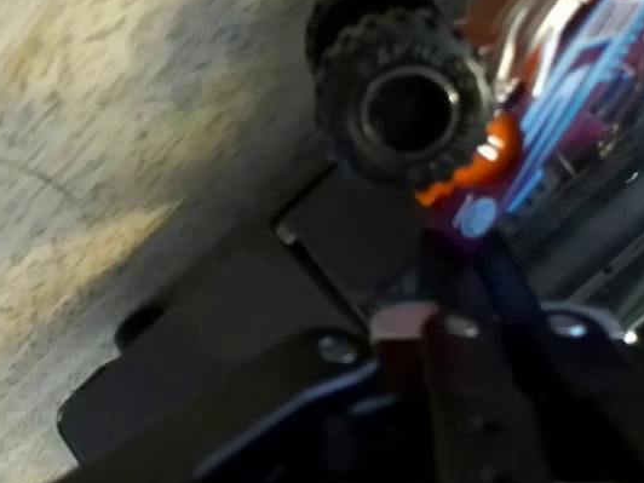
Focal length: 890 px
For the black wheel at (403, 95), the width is 29 mm.
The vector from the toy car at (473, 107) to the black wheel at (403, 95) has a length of 12 mm.
